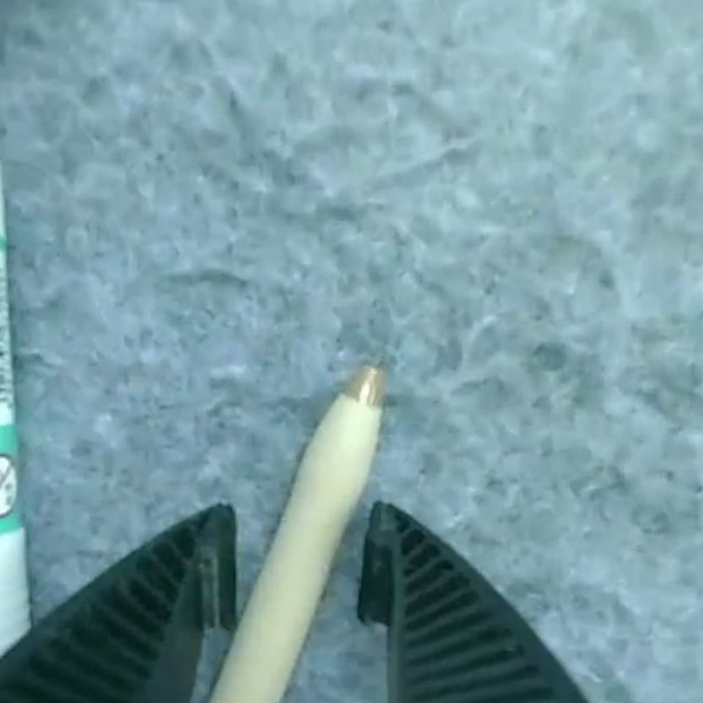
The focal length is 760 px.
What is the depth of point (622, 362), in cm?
12.4
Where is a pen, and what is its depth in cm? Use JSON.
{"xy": [335, 462], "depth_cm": 12.0}
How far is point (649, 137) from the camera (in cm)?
12.2
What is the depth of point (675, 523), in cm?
12.4
